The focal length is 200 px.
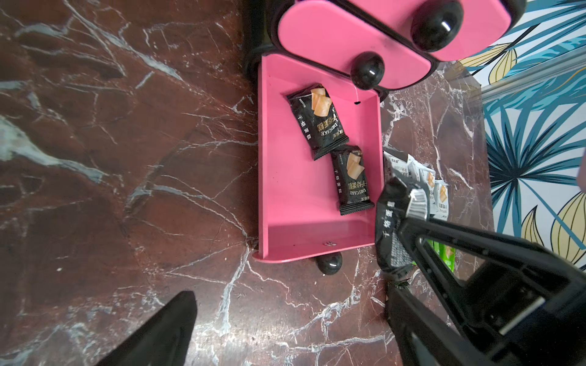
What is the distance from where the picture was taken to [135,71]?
177 millimetres

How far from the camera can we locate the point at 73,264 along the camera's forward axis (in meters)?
0.144

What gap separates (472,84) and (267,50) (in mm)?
744

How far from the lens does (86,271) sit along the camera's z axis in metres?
0.147

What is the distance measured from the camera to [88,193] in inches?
6.01

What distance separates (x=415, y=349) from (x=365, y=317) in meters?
0.237

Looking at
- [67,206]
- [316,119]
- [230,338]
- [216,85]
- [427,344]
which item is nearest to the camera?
[427,344]

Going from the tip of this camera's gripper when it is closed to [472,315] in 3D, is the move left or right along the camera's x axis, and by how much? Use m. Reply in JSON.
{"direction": "right", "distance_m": 0.111}

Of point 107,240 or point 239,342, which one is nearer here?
point 107,240

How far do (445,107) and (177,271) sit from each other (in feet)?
2.044

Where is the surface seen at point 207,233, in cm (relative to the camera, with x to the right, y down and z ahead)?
(-7.9, 4.4, 19.1)

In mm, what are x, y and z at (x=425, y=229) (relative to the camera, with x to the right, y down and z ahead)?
(95, 31, 146)

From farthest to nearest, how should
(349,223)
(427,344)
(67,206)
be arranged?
(349,223) > (67,206) > (427,344)

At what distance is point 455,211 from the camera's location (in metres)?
0.459

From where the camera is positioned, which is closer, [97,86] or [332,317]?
[97,86]

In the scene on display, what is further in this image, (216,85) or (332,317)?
(332,317)

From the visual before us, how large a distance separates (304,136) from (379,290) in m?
0.236

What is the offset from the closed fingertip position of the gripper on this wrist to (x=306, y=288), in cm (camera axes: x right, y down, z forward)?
(1.6, 6.5, 14.4)

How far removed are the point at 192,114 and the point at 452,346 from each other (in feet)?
0.737

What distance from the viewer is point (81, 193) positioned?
0.494 feet

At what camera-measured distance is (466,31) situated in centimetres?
16.5

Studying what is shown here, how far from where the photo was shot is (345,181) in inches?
10.14

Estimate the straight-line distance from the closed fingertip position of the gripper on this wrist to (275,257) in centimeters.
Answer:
8.6

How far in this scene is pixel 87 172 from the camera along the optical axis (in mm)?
154

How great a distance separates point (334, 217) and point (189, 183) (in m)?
0.171

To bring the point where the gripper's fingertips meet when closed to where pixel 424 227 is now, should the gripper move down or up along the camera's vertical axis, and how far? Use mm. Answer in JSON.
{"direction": "up", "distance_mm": 20}

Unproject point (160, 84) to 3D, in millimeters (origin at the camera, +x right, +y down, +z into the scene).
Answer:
(-120, -83, 186)
